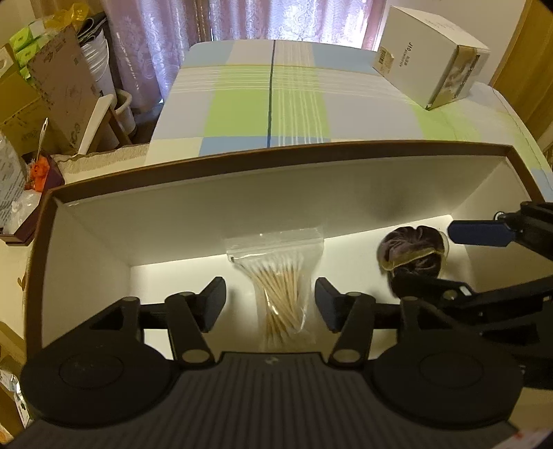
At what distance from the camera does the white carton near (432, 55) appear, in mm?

Approximately 267 millimetres

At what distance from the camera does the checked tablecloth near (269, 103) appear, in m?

Approximately 0.313 metres

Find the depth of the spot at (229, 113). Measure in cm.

Approximately 30.1 centimetres

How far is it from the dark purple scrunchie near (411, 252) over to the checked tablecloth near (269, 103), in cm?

Approximately 24.8 centimetres

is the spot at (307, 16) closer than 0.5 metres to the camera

No

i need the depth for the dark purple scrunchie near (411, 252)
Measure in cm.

Approximately 18.2 centimetres

